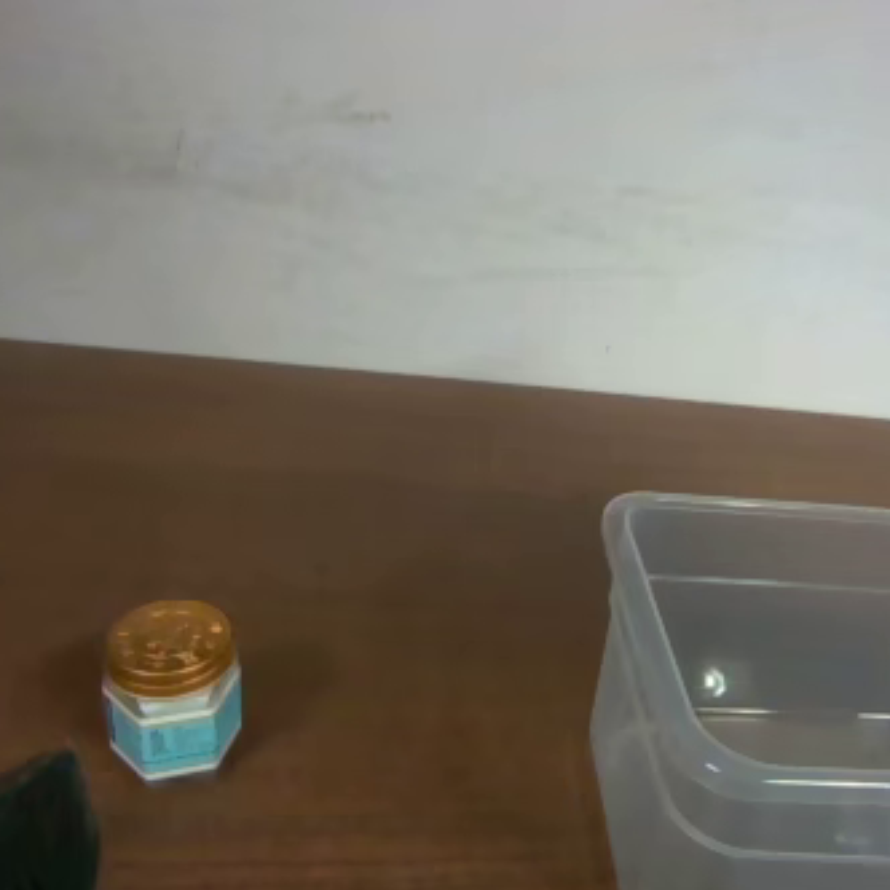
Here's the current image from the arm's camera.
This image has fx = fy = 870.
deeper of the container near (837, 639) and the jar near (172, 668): The container
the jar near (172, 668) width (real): 0.042 meters
